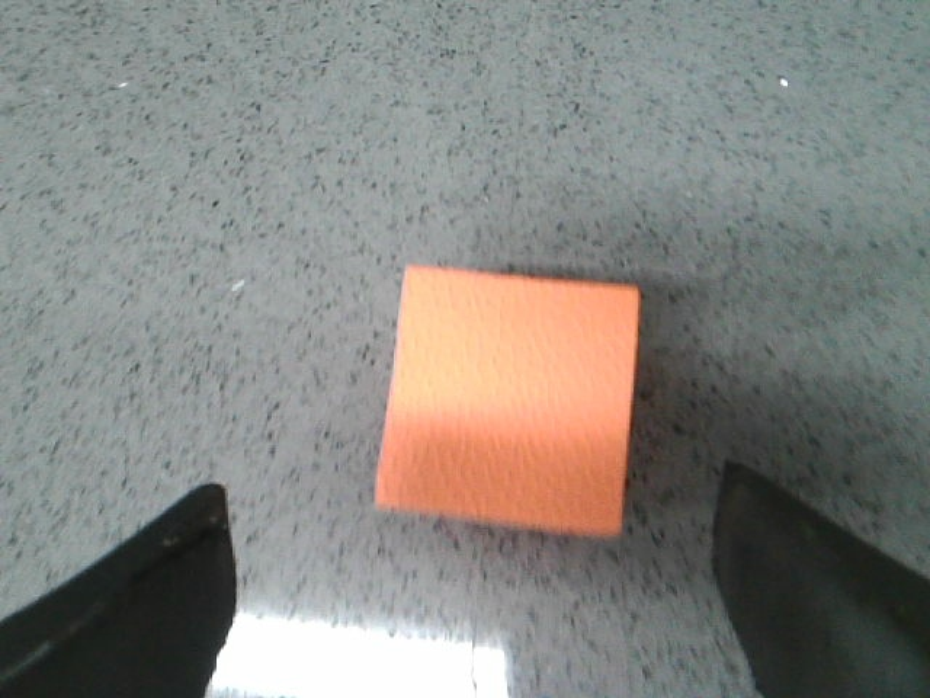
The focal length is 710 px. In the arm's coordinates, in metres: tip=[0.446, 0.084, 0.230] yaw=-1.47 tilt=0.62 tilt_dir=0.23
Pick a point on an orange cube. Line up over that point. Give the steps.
Orange cube: pixel (512, 400)
Going straight down, the gripper lands at: (500, 525)
Offset right in the image ~ 0.004 m
Offset up in the image ~ 0.030 m
Image right, in the arm's axes = (cos(yaw), sin(yaw)) = (cos(-1.47), sin(-1.47)) = (0.101, -0.995)
Image up, in the arm's axes = (-sin(yaw), cos(yaw)) = (0.995, 0.101)
Move = offset right * image right + offset up * image up = 0.004 * (0.101, -0.995) + 0.030 * (0.995, 0.101) = (0.030, -0.001) m
Goal = tip + move = (0.446, 0.084) + (0.030, -0.001) = (0.476, 0.083) m
Length of the move = sqrt(0.030**2 + (-0.001)**2) = 0.030 m
Lined up already (within 0.02 m)? 0.030 >= 0.02, so no
